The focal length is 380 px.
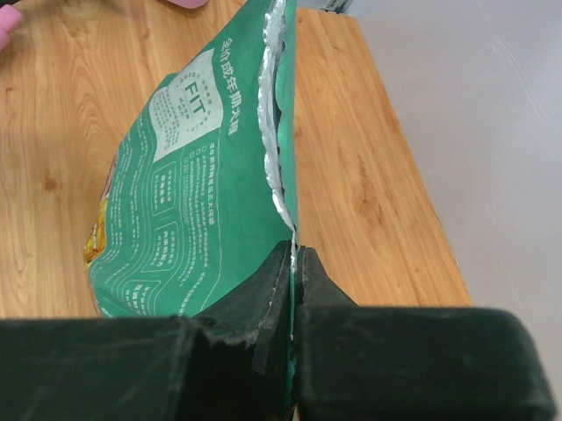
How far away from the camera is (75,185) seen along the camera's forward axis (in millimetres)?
456

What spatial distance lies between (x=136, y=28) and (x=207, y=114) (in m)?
0.44

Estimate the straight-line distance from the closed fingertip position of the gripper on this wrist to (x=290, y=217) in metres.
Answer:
0.02

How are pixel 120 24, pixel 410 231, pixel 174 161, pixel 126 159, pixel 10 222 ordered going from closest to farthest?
1. pixel 174 161
2. pixel 126 159
3. pixel 10 222
4. pixel 120 24
5. pixel 410 231

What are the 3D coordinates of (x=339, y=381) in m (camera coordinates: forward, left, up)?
(0.030, -0.005, -0.014)

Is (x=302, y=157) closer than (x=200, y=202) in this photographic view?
No

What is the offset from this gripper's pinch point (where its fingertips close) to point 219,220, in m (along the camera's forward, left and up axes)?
(0.048, 0.037, 0.012)

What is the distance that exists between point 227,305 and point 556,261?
0.58m

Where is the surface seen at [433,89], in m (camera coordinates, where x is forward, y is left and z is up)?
(0.653, -0.274, 0.217)

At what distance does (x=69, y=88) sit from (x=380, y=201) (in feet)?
1.58

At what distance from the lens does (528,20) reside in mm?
499

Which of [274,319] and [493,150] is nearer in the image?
[274,319]

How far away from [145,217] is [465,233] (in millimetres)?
558

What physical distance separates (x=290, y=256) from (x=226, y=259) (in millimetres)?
69

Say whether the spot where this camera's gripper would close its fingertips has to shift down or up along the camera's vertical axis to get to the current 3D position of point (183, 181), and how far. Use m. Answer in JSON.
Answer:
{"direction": "up", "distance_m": 0.034}

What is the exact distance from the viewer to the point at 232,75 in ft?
0.69

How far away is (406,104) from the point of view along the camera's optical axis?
2.336ft

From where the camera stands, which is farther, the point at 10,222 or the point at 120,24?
the point at 120,24

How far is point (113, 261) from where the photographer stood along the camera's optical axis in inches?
10.12

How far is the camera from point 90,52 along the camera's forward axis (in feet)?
1.73

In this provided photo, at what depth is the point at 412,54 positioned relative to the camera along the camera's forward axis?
2.251ft

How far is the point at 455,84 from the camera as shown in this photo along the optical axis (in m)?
0.61

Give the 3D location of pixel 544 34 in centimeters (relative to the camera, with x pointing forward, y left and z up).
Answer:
(48.2, -36.2, 24.2)

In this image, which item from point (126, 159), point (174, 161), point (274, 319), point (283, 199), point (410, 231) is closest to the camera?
point (274, 319)

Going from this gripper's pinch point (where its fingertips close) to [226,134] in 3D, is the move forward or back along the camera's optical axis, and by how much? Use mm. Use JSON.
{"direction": "forward", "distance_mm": 58}

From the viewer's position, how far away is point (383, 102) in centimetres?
73.9

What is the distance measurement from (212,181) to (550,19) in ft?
1.77
